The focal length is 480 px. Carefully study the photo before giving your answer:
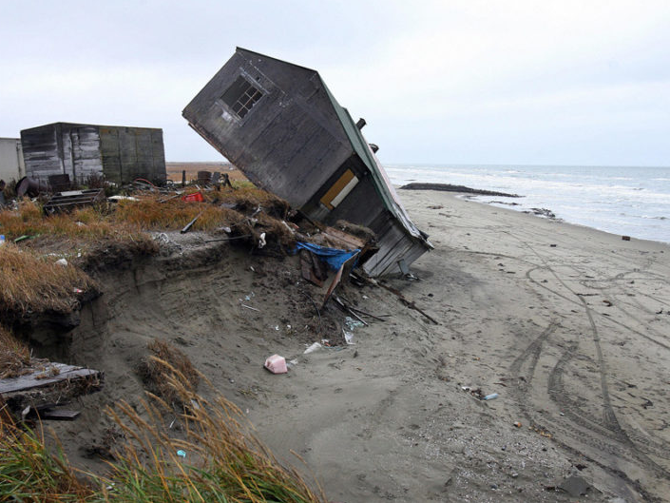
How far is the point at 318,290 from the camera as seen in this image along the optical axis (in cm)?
927

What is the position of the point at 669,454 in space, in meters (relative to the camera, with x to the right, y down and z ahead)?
(4.02, 2.45, 5.88)

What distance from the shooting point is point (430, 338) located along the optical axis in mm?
9302

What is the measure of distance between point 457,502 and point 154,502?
9.26ft

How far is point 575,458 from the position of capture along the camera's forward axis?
5.49 m

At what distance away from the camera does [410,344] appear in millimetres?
8537

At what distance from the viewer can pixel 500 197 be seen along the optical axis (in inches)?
1814

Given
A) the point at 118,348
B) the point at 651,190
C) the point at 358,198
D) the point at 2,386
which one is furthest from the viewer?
the point at 651,190

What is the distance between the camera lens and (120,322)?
6.21m

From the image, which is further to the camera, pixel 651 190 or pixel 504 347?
pixel 651 190

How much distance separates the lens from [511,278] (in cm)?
1444

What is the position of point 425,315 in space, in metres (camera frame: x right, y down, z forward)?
(1.95, 1.38, 10.49)

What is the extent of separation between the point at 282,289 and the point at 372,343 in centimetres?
191

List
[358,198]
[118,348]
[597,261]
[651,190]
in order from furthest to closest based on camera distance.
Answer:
[651,190], [597,261], [358,198], [118,348]

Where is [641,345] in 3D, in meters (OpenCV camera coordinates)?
(6.00, 1.84, 9.58)

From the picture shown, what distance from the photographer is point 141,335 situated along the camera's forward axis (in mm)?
6248

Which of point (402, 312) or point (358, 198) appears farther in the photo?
point (358, 198)

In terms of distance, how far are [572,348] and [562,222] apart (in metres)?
20.9

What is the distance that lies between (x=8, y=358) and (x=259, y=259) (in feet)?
17.4

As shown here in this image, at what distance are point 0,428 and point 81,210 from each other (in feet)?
24.0

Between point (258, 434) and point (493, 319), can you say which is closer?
point (258, 434)

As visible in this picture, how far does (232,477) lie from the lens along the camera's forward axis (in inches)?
119

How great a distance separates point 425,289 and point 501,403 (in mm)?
6086
